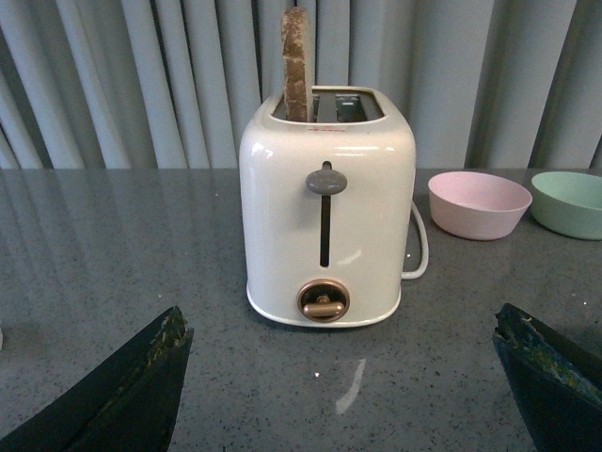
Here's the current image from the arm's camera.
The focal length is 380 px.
<question>Which way to the green bowl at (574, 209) from the tool tip, left or right?</question>
<answer>right</answer>
<question>Figure out the distance from the fingertips to the toaster. Measure in centimetres. Round it. Digits only.</question>
<answer>12</answer>
<question>Is the green bowl beyond where the jaws end up after a 46 cm advance along their pointing direction? Reply YES or NO.</question>
<answer>NO</answer>
